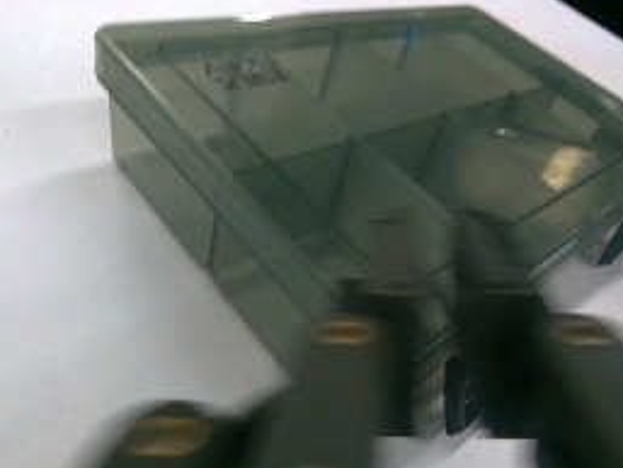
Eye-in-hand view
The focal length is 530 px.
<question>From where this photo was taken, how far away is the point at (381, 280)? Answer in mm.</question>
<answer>~88 mm</answer>
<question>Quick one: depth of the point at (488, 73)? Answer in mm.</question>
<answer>~226 mm</answer>
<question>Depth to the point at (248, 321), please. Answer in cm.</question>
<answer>~15.4 cm</answer>
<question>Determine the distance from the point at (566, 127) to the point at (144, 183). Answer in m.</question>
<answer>~0.190 m</answer>
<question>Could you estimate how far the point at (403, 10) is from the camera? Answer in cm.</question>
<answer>~24.1 cm</answer>
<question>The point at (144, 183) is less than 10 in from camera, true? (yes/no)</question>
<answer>yes</answer>
